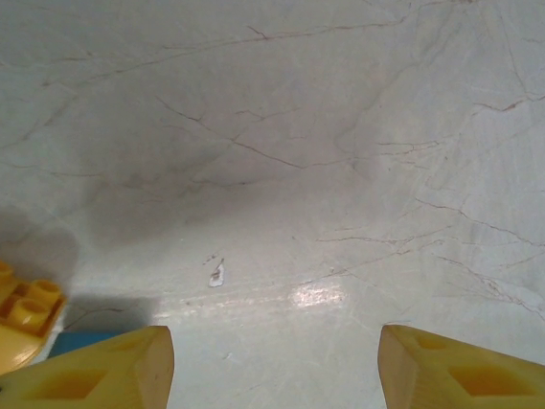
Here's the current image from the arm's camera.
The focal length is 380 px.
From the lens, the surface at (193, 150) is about 138 millimeters away.
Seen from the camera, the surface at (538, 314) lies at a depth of 211 millimeters.
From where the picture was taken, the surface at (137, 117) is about 130 millimeters away.
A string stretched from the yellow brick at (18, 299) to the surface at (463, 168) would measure 185 millimeters.
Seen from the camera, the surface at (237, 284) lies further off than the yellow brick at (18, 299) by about 39 millimeters.
